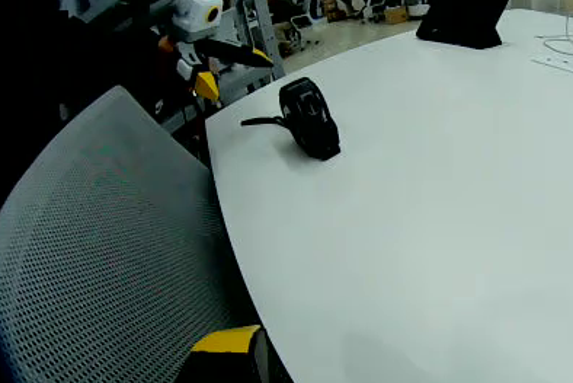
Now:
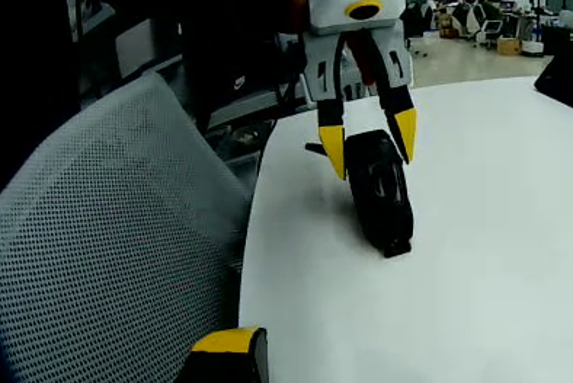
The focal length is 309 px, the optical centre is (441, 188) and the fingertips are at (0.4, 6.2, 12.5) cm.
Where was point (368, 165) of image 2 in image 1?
[300, 95]
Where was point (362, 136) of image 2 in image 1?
[292, 83]
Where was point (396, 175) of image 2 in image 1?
[320, 100]
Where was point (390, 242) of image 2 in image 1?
[323, 150]
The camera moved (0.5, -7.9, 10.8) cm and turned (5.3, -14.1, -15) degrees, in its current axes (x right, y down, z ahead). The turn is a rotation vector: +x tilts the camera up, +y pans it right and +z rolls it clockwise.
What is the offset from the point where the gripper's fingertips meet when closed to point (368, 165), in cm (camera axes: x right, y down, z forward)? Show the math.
Same point in image 1: (300, 95)
Lens distortion: too large to triangulate
Depth: about 24.0 cm
Right of the camera = (x - centre x) * depth / focal length = (368 - 441) * 24.0 / 309 = -5.7 cm
Down from the camera = (y - centre y) * depth / focal length = (165 - 188) * 24.0 / 309 = -1.8 cm
From the fingertips = (right, down, depth) - fingertips = (-5.7, -1.8, 24.0) - (0.4, 6.2, 12.5) = (-6.1, -8.0, 11.5) cm
Between the fingers? no
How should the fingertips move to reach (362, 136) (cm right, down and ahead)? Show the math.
Same point in image 1: (292, 83)
Lens distortion: too large to triangulate
Depth: about 25.9 cm
Right of the camera: about -6.8 cm
Down from the camera: about -4.5 cm
From the fingertips = (right, down, depth) - fingertips = (-6.8, -4.5, 25.9) - (0.4, 6.2, 12.5) = (-7.2, -10.7, 13.4) cm
Between the fingers? no
